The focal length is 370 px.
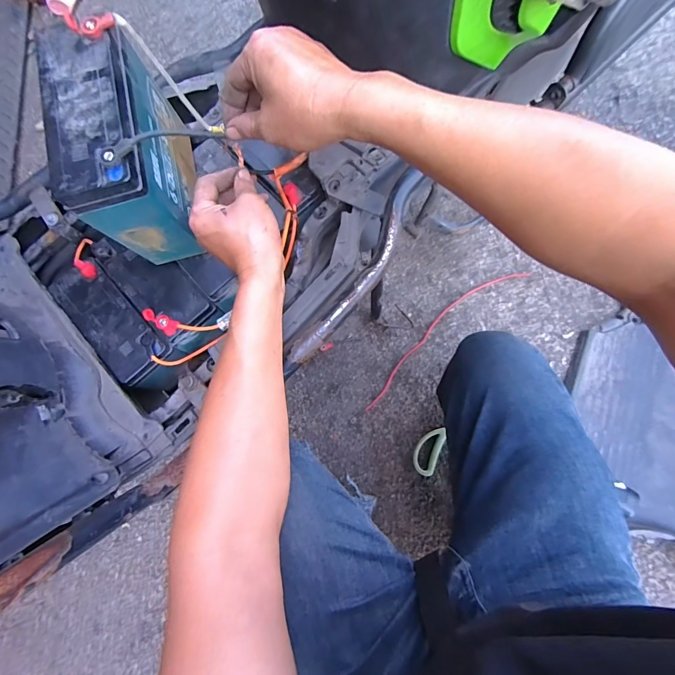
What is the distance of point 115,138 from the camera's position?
1.001 ft

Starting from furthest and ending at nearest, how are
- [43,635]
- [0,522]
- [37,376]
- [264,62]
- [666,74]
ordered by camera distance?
[666,74] > [43,635] > [37,376] > [0,522] > [264,62]

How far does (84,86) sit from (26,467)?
0.353 meters

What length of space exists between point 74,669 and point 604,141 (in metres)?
1.060

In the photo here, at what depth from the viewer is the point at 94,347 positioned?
1.510 ft

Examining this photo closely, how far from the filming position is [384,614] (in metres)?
0.365

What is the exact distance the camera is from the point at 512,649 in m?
0.222

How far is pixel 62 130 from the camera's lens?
30.8cm

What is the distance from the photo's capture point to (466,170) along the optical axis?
0.242m

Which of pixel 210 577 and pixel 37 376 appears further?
pixel 37 376

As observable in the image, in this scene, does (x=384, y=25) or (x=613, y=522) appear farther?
(x=613, y=522)

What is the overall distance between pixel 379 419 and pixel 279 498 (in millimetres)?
479

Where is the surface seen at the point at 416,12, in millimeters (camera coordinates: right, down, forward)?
(62, -260, 297)

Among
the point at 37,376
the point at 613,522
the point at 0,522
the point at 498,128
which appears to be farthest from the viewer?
the point at 613,522

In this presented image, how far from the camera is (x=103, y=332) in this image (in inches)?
18.38

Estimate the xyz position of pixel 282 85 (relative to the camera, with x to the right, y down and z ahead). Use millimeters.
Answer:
(-39, -178, 259)

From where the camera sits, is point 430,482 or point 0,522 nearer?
point 0,522

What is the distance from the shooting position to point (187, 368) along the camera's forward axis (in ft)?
1.455

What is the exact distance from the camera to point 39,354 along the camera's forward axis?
1.330ft

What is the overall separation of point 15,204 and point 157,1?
915 millimetres

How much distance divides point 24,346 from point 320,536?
0.361 meters

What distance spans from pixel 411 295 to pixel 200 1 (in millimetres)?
1047

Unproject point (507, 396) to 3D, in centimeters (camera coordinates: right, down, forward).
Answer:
(22.3, 7.8, 50.8)
